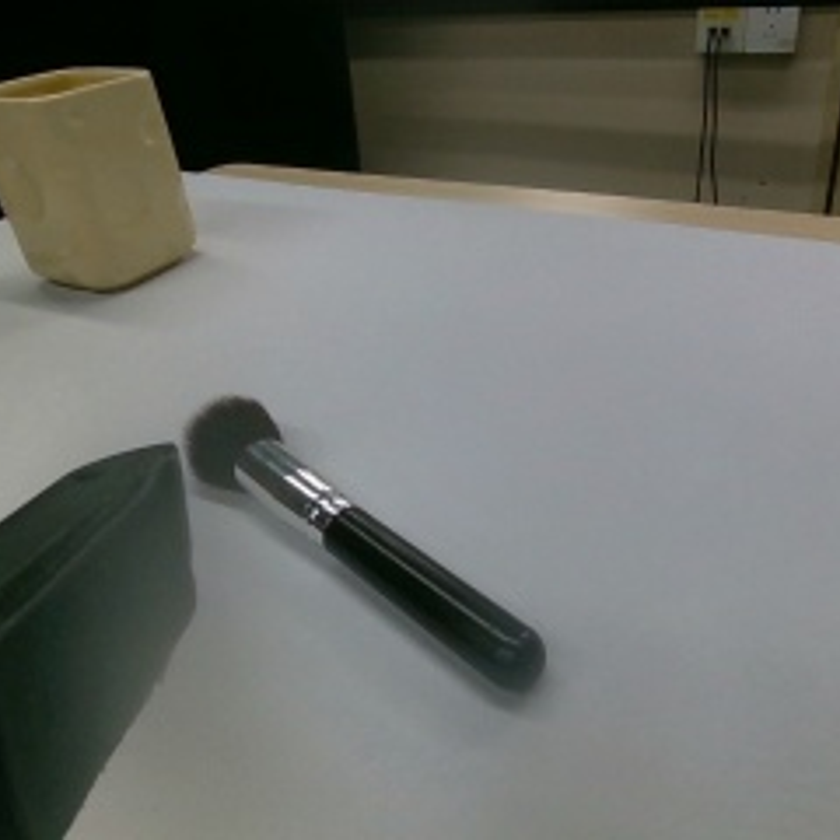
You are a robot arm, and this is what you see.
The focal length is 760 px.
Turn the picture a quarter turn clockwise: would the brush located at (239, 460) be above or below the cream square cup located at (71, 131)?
Below
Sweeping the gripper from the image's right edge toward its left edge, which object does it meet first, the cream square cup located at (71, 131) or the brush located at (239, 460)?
The brush
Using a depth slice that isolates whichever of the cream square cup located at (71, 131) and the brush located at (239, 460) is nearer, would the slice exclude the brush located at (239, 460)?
No
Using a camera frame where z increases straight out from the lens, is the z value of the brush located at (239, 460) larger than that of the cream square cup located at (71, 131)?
No
